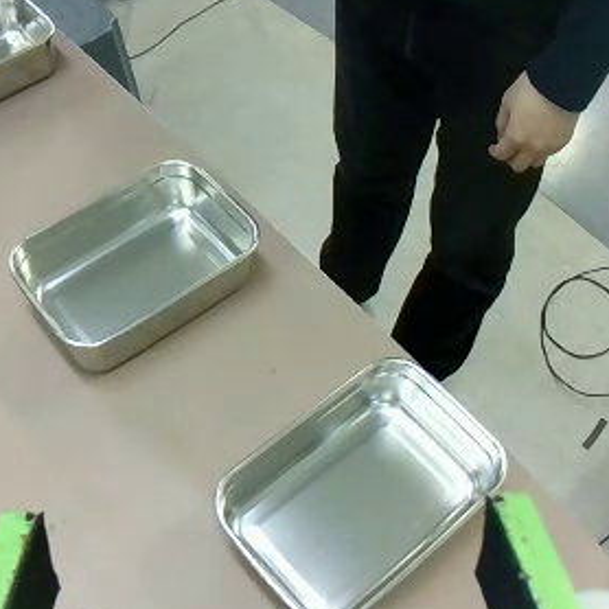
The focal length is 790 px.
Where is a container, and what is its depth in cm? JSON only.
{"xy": [158, 250], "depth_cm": 68.5}
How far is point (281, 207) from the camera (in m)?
1.92
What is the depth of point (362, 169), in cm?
120.2
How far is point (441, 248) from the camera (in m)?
1.23
